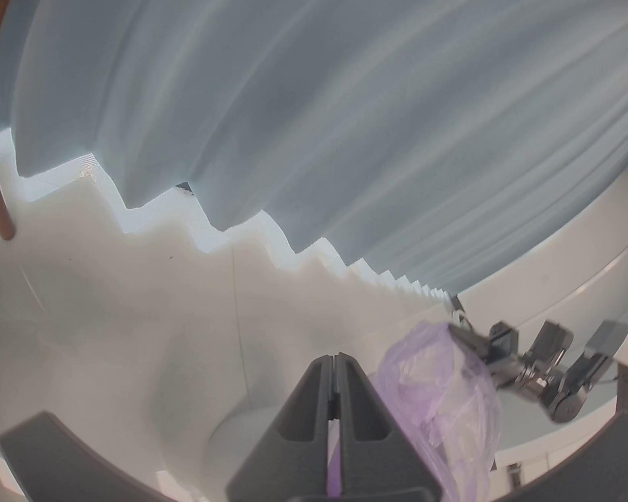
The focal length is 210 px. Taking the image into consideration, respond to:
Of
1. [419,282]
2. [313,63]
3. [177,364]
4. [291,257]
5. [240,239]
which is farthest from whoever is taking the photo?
[419,282]

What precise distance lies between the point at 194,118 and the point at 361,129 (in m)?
0.283

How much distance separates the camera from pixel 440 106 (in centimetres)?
28.7

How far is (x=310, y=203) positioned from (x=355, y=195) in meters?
0.103

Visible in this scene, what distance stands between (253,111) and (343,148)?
0.184 meters

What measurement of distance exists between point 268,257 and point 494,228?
0.984m

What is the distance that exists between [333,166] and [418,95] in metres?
0.214

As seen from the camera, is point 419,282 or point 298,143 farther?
point 419,282

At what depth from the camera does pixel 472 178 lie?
1.427ft

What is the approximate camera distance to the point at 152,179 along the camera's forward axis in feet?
0.879

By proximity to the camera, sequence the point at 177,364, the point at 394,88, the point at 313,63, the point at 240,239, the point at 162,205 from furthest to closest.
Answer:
the point at 240,239
the point at 162,205
the point at 394,88
the point at 177,364
the point at 313,63

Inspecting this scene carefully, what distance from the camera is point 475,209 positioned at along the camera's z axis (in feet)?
1.883

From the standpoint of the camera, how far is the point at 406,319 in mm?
855

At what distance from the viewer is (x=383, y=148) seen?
1.165 feet

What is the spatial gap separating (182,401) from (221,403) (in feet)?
0.186

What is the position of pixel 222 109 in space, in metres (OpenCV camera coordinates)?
(-0.145, -0.217, 0.271)

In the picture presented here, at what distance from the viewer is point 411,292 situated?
3.570ft

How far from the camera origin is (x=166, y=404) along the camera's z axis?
0.662 feet

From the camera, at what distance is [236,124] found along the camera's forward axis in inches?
11.37

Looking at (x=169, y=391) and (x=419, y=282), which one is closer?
(x=169, y=391)

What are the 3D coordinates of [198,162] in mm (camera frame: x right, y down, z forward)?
(-214, -160, 339)

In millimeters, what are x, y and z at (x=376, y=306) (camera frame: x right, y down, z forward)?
(227, 202, 727)

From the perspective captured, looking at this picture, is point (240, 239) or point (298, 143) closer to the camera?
point (298, 143)
